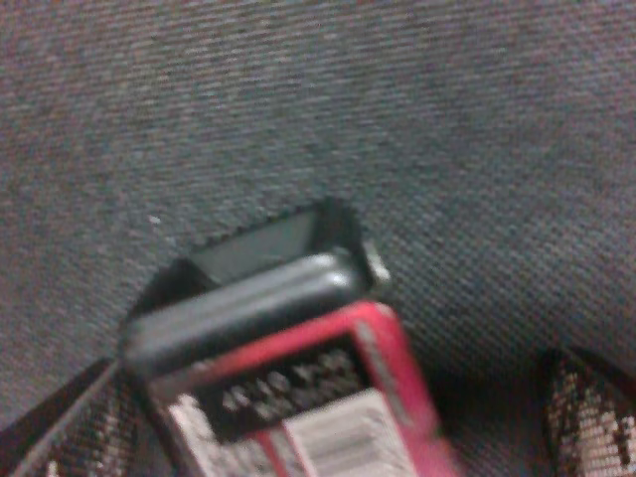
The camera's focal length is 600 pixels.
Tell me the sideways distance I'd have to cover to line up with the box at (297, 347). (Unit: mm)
Left 7 mm.
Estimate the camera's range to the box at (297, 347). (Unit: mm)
84 mm.
